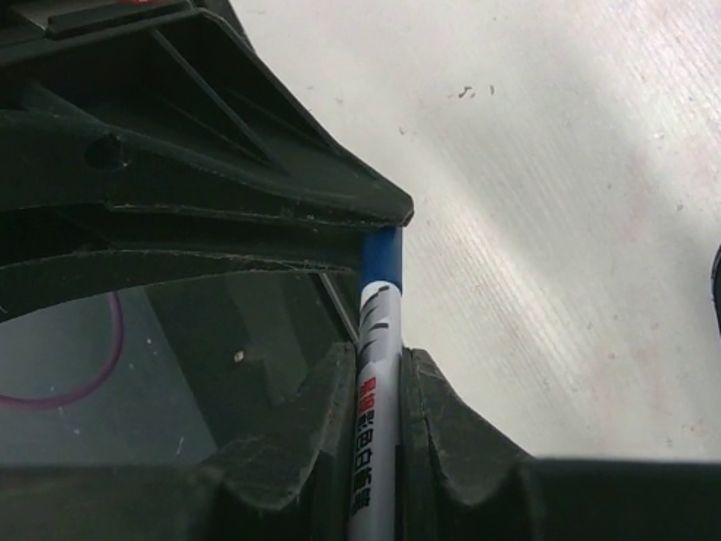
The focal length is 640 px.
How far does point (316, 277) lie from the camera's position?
415mm

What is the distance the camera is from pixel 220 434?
45.9cm

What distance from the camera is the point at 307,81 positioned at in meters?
0.415

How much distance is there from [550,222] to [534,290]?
0.125ft

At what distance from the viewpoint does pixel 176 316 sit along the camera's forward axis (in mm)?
475

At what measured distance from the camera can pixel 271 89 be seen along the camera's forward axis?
177 mm

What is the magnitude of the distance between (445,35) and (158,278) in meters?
0.267

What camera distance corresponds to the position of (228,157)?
0.158 metres

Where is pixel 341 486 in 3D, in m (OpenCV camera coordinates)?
(-0.003, 0.031, 0.090)

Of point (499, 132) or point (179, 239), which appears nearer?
point (179, 239)

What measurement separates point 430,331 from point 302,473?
312mm

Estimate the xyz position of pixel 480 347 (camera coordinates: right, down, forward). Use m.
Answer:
(0.070, 0.045, 0.366)

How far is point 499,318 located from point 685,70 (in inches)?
6.27

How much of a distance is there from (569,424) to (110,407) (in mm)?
359

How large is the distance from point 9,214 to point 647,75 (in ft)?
0.969

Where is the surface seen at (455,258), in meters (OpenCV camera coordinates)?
(0.056, -0.007, 0.371)

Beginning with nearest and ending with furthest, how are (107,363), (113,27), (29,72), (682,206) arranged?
(29,72) < (113,27) < (682,206) < (107,363)

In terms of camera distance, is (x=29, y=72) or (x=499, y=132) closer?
(x=29, y=72)

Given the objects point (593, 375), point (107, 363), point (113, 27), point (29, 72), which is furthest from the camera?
point (107, 363)

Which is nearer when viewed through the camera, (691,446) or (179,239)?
(179,239)

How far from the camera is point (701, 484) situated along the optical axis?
3.1cm

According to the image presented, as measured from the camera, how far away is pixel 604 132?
0.328 meters

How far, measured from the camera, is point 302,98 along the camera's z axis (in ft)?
1.372
